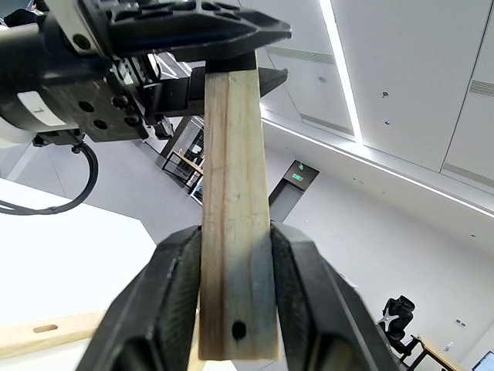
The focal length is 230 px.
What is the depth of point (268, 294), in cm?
8.5
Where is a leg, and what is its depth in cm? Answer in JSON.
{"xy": [231, 194], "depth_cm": 10.1}
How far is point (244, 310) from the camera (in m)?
0.085
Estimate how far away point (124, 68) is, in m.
0.134
